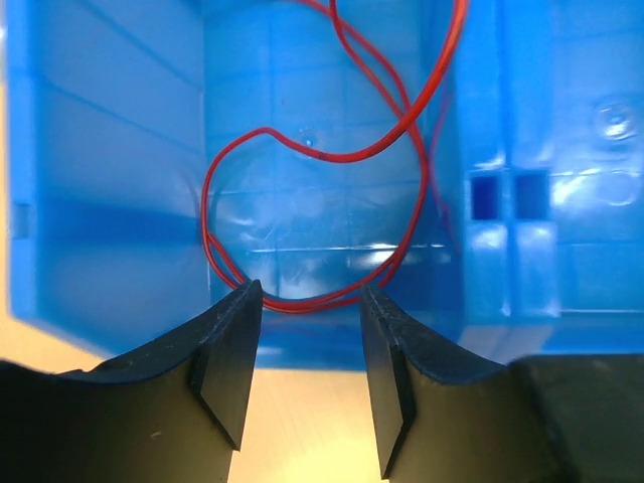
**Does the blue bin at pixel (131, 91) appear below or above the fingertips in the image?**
above

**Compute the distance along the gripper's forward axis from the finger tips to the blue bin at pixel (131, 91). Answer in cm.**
8.6 cm

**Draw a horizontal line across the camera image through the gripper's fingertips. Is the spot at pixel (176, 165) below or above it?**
above

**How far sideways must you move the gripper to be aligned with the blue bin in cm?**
8.2 cm left

